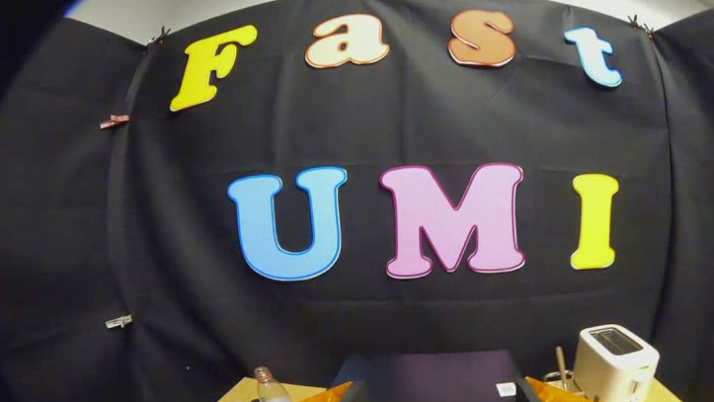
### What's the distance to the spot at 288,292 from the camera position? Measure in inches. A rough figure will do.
33

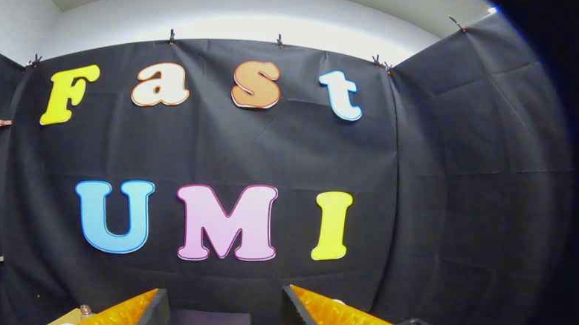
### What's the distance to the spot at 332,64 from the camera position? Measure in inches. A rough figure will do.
48

